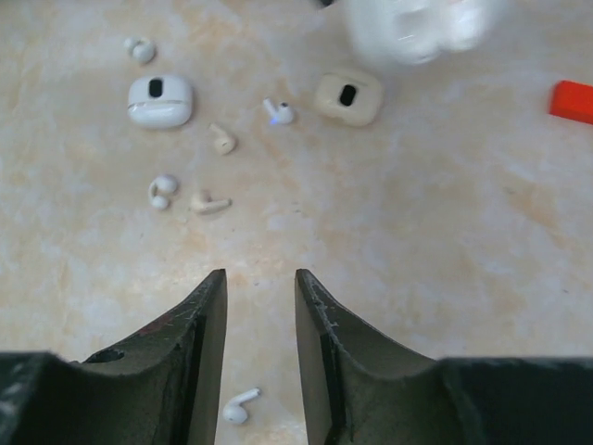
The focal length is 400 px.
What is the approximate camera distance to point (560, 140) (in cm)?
34.4

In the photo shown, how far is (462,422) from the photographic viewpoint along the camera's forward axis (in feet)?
0.106

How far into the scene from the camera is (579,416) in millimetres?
33

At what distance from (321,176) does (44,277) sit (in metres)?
0.245

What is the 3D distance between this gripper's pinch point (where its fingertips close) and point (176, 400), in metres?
0.090

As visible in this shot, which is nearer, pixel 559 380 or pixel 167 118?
pixel 559 380

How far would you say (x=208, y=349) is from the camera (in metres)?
0.091

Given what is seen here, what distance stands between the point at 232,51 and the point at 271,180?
0.127 m

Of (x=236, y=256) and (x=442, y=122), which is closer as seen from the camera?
(x=236, y=256)

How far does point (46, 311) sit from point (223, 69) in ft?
0.834

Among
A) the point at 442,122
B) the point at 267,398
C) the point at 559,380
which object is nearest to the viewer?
the point at 559,380

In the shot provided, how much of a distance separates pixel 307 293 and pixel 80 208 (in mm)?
280

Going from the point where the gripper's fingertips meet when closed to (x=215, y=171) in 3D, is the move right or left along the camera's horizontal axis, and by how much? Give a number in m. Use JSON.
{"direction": "left", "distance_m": 0.056}

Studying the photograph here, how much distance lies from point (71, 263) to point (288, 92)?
0.768 ft

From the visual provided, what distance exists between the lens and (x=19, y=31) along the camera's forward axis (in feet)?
1.186

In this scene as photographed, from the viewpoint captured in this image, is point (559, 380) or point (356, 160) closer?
point (559, 380)

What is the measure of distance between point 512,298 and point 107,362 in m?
0.323

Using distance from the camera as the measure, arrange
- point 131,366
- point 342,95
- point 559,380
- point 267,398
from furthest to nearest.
point 342,95 → point 267,398 → point 131,366 → point 559,380

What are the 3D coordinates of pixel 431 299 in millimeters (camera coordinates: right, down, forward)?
(104, 60, 318)

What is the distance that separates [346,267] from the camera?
12.66 inches

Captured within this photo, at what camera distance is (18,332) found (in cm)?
30.8

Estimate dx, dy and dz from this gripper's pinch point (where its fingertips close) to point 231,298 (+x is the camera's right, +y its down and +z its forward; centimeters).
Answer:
(-3.9, 3.8, 16.7)

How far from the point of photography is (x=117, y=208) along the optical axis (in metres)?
0.329

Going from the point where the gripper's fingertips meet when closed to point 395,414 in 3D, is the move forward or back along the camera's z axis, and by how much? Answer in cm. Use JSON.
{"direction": "back", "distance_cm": 10.5}

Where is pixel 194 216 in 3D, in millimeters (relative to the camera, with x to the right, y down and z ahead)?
(-85, -5, 329)

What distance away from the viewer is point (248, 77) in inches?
13.91

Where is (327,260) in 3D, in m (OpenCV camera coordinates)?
(0.024, 0.030, 0.323)
